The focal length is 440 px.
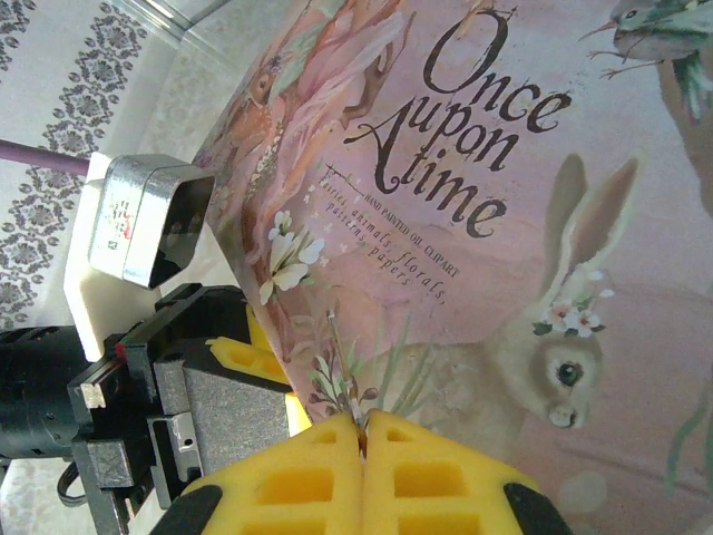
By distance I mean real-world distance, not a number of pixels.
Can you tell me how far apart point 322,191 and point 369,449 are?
96 mm

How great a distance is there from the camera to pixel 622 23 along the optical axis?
97 millimetres

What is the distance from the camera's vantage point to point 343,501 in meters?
0.060

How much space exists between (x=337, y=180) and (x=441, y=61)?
4.8 centimetres

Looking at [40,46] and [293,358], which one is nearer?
[293,358]

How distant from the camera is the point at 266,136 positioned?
188 millimetres

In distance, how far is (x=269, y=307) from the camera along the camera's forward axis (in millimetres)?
152

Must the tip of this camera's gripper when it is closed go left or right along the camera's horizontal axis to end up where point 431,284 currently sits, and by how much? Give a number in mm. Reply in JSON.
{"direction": "right", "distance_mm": 18}

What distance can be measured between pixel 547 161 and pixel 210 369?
115 millimetres

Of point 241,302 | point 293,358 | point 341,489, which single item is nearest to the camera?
point 341,489

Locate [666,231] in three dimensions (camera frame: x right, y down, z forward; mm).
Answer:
(57, -7, 79)

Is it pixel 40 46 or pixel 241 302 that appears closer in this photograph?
pixel 241 302

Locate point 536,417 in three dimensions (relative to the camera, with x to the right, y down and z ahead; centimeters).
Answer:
(3.5, 2.8, 8.4)

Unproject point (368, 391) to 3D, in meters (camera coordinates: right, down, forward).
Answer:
(0.003, 0.030, 0.111)

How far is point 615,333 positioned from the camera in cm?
8.0

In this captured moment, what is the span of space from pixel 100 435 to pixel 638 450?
0.151 metres

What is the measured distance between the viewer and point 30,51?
0.607 m

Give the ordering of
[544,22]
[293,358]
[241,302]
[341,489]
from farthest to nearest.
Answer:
[241,302] → [293,358] → [544,22] → [341,489]

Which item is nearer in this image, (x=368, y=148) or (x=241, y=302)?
(x=368, y=148)

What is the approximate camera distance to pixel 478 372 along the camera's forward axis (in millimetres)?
95

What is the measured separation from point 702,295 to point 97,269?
0.166m

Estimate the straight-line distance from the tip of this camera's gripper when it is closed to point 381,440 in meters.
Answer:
0.017

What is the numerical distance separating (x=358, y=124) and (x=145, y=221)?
7.8 centimetres

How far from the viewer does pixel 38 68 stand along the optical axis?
0.615 metres

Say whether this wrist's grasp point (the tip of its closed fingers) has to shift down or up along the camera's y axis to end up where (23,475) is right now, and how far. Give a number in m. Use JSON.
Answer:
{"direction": "down", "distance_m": 0.215}

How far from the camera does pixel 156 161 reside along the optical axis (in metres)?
0.155

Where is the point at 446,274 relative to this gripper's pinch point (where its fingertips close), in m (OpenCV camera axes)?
(0.021, -0.035, 0.014)
